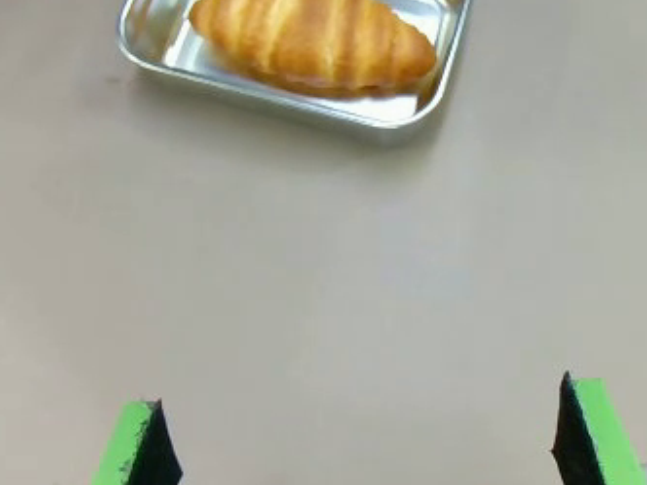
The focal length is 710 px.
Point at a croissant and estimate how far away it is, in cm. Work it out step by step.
Pixel: (303, 30)
Opposite edges: (199, 32), (419, 32)
Size in the image = 419 − 199 = 220 px
True size ≈ 13.0 cm
Depth = focal length × true size ÷ size in the image = 710 × 13.0 ÷ 220 = 42.0 cm
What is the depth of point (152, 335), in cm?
38.5
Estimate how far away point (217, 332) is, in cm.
38.4
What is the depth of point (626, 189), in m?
0.396
